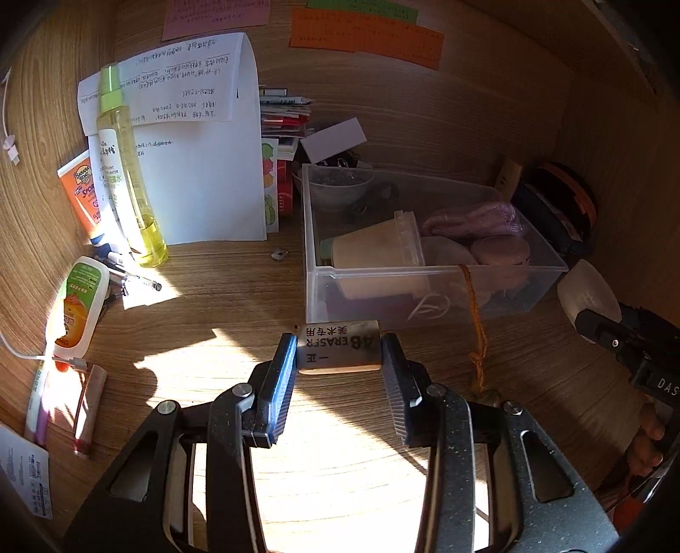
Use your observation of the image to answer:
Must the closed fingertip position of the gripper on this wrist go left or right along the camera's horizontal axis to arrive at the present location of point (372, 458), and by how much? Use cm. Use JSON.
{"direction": "right", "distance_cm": 2.1}

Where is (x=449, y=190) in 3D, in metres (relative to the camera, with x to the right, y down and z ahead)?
(0.134, -0.104, 0.289)

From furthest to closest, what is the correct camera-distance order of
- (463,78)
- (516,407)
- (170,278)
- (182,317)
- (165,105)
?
1. (463,78)
2. (170,278)
3. (182,317)
4. (165,105)
5. (516,407)

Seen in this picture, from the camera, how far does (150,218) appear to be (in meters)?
0.208

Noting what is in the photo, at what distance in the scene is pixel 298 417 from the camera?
155 mm

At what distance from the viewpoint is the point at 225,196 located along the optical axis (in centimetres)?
23.5

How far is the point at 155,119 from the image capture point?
0.479ft

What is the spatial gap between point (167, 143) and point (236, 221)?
0.114m

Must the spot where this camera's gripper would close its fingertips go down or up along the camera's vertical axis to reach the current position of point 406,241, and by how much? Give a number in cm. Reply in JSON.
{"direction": "up", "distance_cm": 5.7}

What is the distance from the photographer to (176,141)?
185 mm

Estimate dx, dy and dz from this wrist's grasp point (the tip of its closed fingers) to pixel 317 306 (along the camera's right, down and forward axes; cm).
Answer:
(-1.4, -1.5, 3.9)

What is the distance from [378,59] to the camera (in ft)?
0.836

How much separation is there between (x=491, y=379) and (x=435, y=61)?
39.6cm

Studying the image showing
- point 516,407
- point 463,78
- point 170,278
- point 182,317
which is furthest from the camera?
point 463,78

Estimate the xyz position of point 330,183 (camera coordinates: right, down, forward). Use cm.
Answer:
(-1.1, -10.1, 27.5)

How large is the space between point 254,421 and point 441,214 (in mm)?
255

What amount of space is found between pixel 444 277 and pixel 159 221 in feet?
0.935

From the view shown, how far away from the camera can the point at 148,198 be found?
0.202m

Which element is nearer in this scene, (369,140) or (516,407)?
(516,407)

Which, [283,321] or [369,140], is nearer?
[283,321]

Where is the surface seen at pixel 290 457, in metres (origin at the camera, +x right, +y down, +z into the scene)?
(-0.031, 0.114, 0.134)

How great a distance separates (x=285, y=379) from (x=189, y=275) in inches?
7.77

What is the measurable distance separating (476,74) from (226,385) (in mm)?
492

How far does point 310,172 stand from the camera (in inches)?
10.18

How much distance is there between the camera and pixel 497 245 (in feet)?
0.682

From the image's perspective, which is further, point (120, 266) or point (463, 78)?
point (463, 78)

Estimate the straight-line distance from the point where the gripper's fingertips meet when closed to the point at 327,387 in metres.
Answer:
0.061
